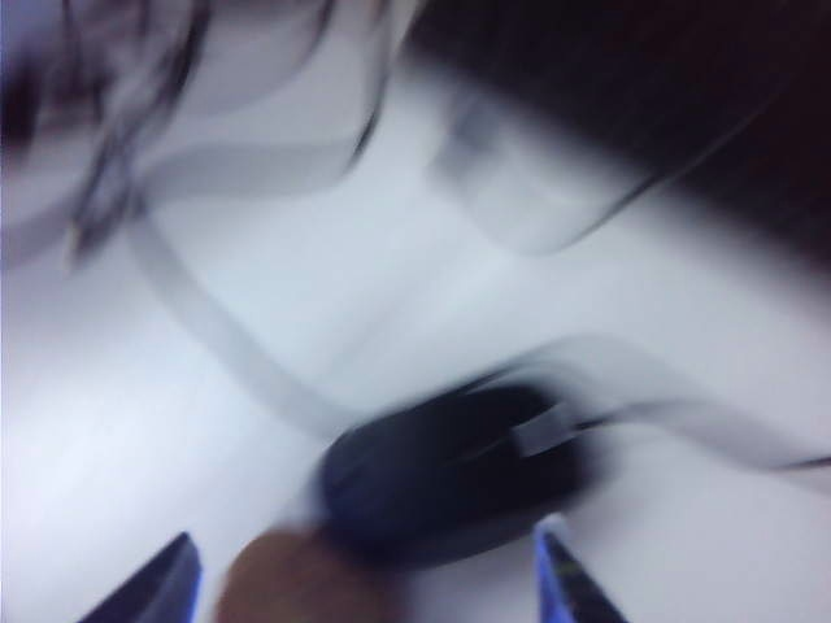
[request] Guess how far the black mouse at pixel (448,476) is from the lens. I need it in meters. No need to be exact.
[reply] 0.23
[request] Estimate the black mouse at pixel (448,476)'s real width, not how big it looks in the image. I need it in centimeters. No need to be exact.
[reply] 6
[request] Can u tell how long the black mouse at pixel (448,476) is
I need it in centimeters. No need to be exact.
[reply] 11
